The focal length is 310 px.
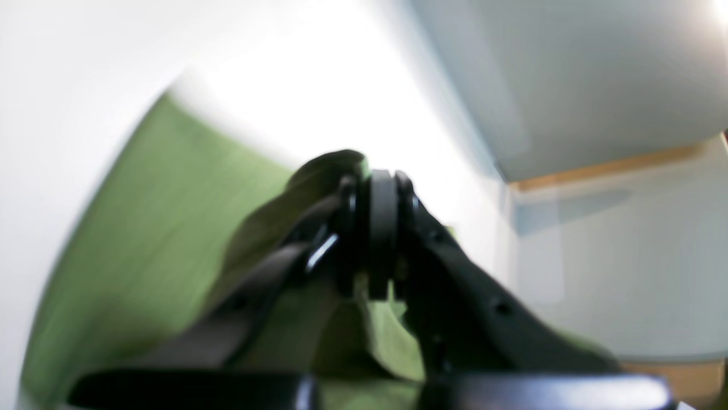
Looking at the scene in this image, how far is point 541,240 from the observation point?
78.0cm

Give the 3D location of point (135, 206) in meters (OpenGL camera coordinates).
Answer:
(-0.161, 0.001, -0.210)

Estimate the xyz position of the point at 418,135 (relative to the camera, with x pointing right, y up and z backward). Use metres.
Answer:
(0.082, 0.122, -0.521)

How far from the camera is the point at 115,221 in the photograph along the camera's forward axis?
0.20 m

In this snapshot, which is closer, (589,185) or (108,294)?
(108,294)

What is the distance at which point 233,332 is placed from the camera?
5.6cm

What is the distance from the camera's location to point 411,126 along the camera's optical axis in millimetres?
507

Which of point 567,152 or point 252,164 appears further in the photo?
point 567,152

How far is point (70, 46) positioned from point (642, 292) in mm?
892

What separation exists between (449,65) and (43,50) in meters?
0.62

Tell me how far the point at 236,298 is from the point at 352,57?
0.42 m

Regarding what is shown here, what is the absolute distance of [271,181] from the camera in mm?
291

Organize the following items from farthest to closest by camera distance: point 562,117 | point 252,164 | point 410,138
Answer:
point 562,117 > point 410,138 > point 252,164

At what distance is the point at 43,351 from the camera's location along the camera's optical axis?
167mm

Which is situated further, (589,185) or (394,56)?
(589,185)

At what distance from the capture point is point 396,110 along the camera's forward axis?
1.575 ft

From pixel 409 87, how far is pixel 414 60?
7.7 cm

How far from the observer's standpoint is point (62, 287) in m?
0.18

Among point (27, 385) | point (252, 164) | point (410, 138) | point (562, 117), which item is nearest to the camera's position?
point (27, 385)

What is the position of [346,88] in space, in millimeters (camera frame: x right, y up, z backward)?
(-30, 155, -401)

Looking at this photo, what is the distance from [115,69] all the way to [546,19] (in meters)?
0.63

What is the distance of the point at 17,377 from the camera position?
158mm

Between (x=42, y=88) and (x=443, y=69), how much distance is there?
0.62 m
